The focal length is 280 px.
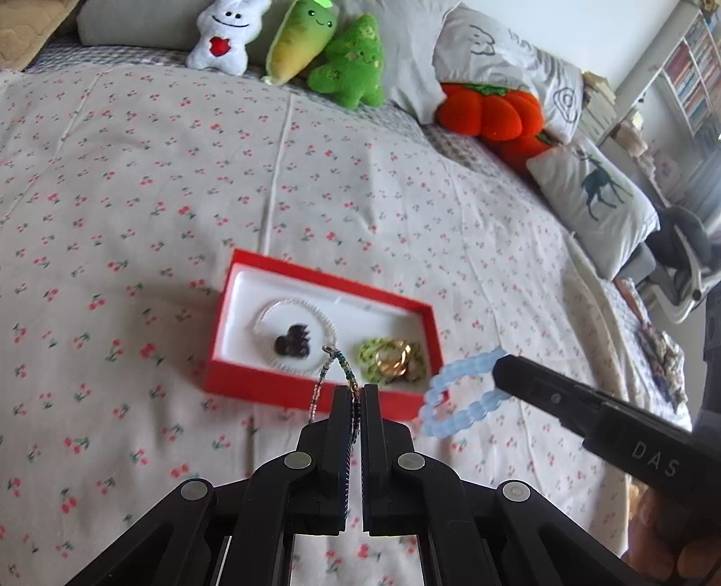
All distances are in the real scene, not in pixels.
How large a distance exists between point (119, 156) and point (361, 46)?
483 millimetres

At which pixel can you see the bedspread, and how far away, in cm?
(134, 203), 26.2 cm

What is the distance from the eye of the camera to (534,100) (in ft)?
2.429

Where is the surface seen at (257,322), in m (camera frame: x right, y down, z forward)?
(-0.074, 0.014, 0.230)

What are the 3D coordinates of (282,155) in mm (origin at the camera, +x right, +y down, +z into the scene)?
(-101, -190, 389)

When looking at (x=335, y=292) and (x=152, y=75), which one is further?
(x=152, y=75)

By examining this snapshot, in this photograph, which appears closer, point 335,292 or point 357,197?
point 335,292

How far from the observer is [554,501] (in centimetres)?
28.2

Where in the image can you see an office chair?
[685, 270]

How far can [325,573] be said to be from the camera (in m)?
0.172

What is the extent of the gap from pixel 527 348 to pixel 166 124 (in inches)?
22.33

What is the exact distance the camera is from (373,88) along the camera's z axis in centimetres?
57.3

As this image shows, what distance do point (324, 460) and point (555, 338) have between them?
1.640 ft

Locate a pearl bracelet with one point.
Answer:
(315,310)

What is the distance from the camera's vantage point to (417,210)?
1.546 ft

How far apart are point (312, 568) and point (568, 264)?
0.683m

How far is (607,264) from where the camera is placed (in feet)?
2.247

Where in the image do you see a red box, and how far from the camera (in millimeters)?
(270, 388), 208 millimeters

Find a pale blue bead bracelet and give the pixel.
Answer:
[455,397]

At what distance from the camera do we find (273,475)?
7.1 centimetres

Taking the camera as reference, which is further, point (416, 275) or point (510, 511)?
point (416, 275)

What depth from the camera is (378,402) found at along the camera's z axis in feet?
0.347

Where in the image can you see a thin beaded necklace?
[331,368]
